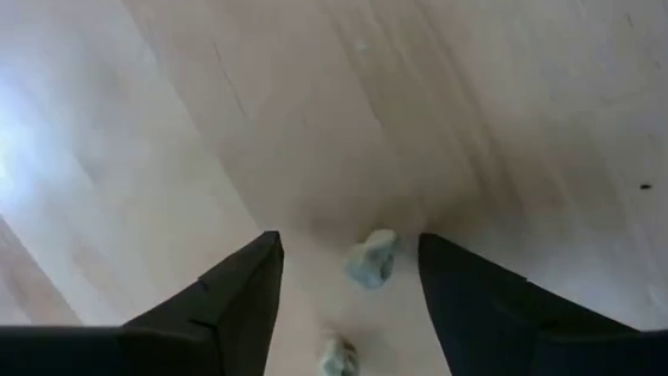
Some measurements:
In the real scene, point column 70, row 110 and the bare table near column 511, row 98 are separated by 11.2 centimetres, point to point.
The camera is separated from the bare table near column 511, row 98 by 8.6 centimetres.
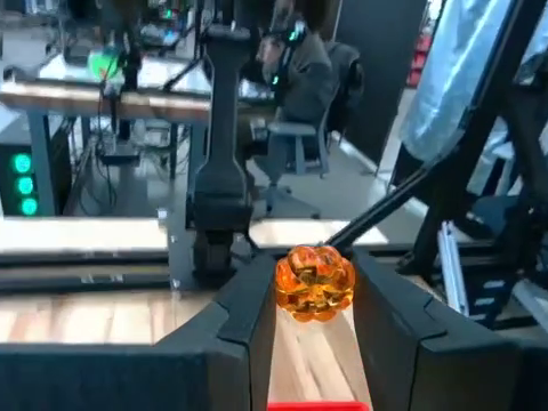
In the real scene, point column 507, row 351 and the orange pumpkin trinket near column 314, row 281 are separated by 6.7 centimetres, point to point.
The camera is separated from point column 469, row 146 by 54.0 centimetres.
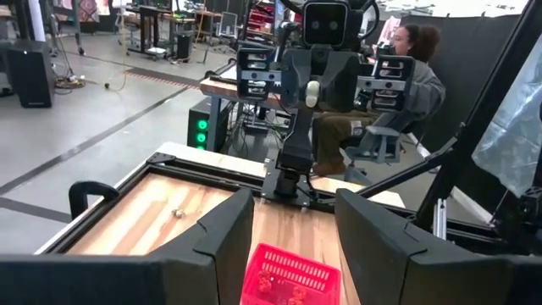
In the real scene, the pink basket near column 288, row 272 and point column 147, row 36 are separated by 640.8 centimetres, point to point.
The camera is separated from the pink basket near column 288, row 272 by 49.7 centimetres.
